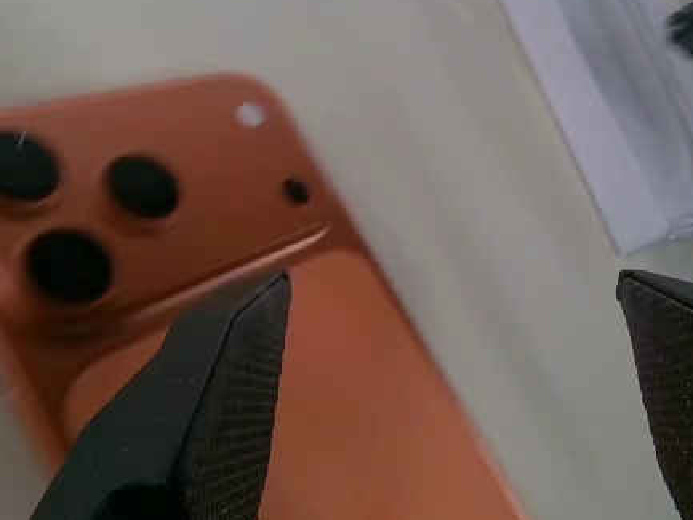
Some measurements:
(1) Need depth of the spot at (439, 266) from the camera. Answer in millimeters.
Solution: 170 millimeters
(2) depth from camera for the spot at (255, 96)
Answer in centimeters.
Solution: 15.0 centimeters
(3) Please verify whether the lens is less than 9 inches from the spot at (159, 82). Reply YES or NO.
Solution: YES
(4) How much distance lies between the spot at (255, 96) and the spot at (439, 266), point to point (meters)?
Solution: 0.065 meters
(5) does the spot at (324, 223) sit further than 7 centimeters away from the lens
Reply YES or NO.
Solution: YES
